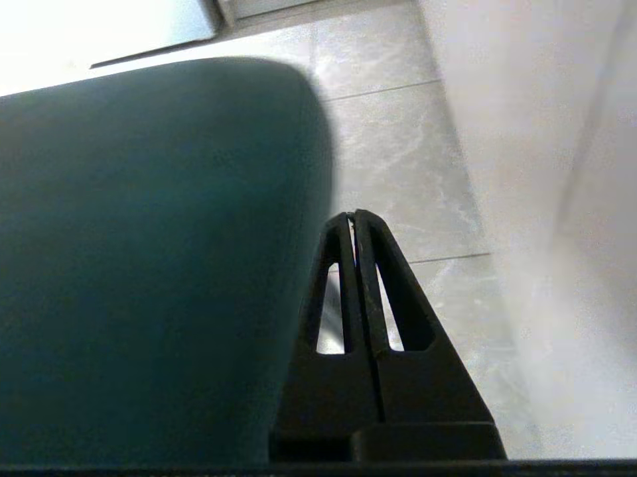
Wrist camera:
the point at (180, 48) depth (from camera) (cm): 163.4
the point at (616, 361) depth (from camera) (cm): 29.3
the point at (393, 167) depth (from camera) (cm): 100.9
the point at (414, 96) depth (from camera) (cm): 115.0
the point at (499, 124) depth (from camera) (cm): 53.1
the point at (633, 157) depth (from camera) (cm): 23.9
